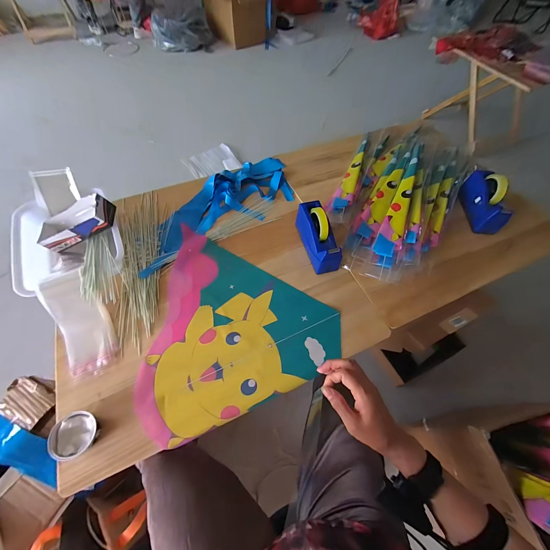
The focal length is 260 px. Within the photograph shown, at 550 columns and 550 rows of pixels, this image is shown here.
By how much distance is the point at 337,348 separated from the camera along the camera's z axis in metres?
0.651

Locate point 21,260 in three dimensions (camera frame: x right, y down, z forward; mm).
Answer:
(-655, -38, 664)

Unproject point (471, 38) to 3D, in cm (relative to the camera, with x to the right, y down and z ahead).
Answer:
(139.1, -166.9, 181.4)

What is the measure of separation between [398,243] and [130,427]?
806 millimetres

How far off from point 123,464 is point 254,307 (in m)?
0.420

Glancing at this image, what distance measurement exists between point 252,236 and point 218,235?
110 mm

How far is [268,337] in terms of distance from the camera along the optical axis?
2.135 feet

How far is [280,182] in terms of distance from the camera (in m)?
0.963

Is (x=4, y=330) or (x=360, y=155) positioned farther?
(x=4, y=330)

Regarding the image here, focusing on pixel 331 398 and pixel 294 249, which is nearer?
pixel 331 398

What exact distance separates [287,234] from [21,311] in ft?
5.572

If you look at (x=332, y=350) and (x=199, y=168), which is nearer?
(x=332, y=350)

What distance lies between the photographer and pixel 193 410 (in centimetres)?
56.2

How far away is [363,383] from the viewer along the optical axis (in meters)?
0.392

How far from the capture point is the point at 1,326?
4.654ft

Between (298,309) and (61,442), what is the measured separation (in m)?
0.571

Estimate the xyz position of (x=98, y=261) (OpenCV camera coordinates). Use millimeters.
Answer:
(-456, -36, 665)

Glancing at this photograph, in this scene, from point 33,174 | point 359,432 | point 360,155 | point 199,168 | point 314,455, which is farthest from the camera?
point 199,168

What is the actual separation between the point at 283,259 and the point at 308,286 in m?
0.117

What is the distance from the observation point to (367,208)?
85.7cm

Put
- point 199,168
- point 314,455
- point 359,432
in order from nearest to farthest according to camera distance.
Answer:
point 359,432 → point 314,455 → point 199,168

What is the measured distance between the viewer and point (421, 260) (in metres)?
0.771

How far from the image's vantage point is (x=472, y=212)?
2.912 feet
